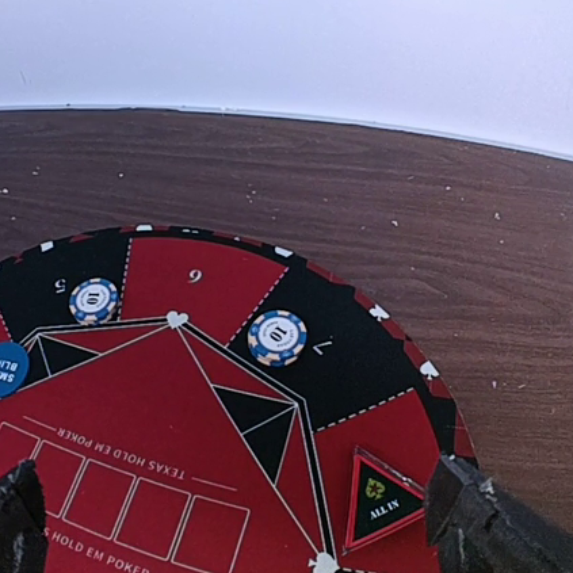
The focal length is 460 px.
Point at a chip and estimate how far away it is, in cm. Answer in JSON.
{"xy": [277, 333], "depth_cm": 31.8}
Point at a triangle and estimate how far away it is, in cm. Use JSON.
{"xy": [268, 439], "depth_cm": 27.6}
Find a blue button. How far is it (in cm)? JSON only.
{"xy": [3, 367], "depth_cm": 31.5}
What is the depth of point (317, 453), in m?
0.267
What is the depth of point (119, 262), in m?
0.386
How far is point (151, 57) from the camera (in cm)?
54.2
